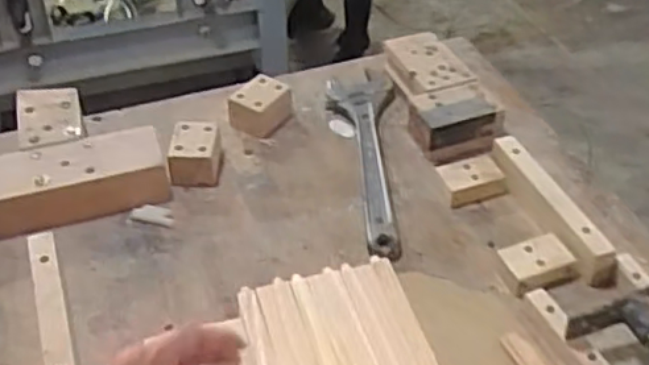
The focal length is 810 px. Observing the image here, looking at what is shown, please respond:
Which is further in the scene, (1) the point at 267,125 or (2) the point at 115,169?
(1) the point at 267,125

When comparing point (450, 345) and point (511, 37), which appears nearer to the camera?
point (450, 345)

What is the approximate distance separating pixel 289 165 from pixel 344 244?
169 millimetres

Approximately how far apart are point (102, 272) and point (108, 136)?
0.561 feet

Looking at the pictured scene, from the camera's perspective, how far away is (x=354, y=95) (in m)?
1.13

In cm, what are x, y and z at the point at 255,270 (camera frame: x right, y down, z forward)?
(-7.8, 9.9, 92.3)

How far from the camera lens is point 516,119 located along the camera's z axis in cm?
111.5

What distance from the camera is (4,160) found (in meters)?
0.97

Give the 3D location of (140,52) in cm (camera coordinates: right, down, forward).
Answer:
(-46.9, -33.3, 208.2)

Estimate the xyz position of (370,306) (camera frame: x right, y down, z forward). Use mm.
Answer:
(44, 119, 789)

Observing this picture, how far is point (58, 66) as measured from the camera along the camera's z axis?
6.568ft

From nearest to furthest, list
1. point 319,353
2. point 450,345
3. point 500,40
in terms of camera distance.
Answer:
point 319,353
point 450,345
point 500,40

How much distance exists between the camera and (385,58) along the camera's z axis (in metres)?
1.18

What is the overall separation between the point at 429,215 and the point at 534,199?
0.430 ft

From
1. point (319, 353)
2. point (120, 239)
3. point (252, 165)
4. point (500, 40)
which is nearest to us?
point (319, 353)

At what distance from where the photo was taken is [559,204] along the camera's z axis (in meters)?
0.95

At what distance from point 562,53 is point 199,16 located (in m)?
1.40

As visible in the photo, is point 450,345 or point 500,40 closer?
point 450,345

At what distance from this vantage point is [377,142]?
1092 millimetres

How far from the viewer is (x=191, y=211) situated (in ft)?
3.30

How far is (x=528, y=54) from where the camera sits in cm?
284.5

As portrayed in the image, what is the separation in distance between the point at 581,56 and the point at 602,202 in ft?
6.29

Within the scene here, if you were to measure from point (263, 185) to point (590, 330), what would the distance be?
0.43 meters
